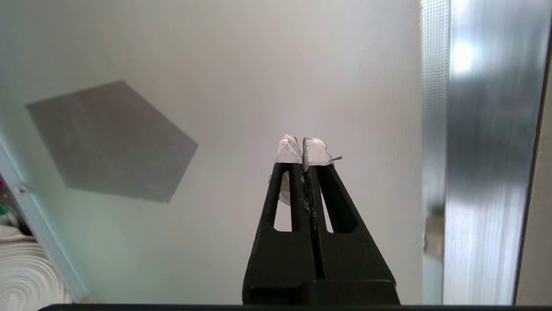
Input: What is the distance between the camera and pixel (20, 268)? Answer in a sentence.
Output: Pixel (20, 268) has a depth from the camera of 445 millimetres.
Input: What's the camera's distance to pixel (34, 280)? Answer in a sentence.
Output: The camera sees pixel (34, 280) at a depth of 458 millimetres.
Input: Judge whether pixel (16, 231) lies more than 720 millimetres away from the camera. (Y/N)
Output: N.
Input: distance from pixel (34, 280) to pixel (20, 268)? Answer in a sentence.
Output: From pixel (34, 280) to pixel (20, 268) it is 32 millimetres.
